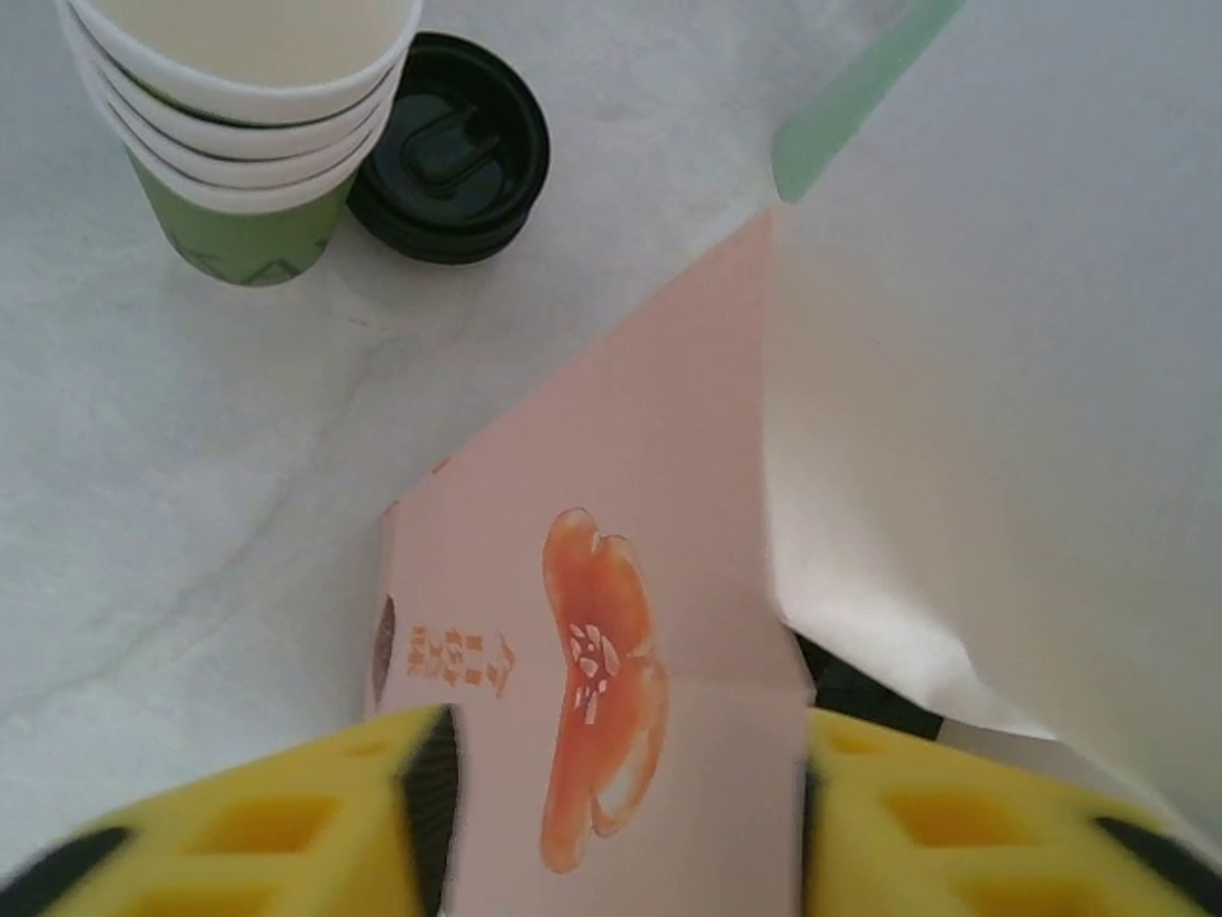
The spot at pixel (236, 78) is 15 centimetres above the table.
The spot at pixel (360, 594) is 0 centimetres above the table.
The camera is 33 centimetres above the table.
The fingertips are 24 centimetres off the table.
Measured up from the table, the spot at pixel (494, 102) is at 5 centimetres.
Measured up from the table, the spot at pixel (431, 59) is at 5 centimetres.
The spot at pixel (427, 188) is 3 centimetres above the table.
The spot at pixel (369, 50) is 15 centimetres above the table.
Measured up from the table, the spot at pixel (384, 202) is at 4 centimetres.
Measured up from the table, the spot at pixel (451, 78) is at 4 centimetres.
